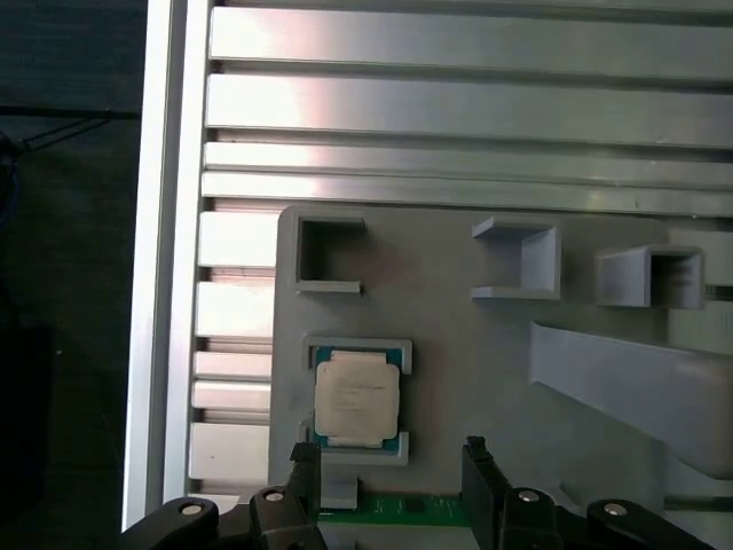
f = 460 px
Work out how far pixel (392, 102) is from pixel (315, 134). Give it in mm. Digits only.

47

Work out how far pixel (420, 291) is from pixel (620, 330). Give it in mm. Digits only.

112

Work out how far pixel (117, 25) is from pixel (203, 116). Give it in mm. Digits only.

1174

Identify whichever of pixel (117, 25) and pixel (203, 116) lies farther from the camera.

pixel (117, 25)

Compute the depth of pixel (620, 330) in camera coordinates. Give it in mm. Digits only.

249

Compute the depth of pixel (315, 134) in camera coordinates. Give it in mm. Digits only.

260

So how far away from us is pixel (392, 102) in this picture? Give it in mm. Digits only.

259

